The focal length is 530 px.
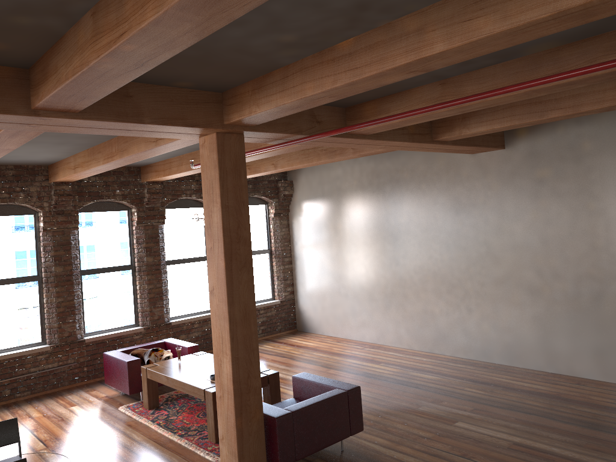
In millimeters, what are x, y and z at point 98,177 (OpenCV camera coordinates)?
(-3371, -470, 8568)

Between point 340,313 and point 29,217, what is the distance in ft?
18.3

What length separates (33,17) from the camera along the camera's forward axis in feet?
8.74

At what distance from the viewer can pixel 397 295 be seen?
9100mm

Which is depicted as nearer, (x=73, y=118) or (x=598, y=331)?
(x=73, y=118)

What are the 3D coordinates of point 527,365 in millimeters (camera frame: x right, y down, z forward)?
(3056, 2211, 7407)

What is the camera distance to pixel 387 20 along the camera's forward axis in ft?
10.1

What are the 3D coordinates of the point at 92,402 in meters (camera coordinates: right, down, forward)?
(-2.97, 2.69, 7.33)

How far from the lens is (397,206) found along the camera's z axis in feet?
29.6

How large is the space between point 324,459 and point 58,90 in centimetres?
399

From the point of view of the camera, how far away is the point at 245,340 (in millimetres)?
4577

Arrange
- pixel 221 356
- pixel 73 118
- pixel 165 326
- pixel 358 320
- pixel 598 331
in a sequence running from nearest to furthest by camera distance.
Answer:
1. pixel 73 118
2. pixel 221 356
3. pixel 598 331
4. pixel 165 326
5. pixel 358 320

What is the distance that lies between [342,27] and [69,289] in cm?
680

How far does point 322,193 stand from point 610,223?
519 centimetres

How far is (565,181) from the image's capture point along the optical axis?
273 inches

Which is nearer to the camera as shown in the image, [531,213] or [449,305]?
[531,213]

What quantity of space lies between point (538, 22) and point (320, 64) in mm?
1439

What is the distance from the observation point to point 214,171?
15.0 feet

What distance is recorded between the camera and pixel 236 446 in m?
4.46

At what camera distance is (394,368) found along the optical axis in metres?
7.89

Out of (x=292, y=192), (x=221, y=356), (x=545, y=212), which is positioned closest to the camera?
(x=221, y=356)

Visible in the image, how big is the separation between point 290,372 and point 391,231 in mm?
2898

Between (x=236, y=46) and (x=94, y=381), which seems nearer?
(x=236, y=46)
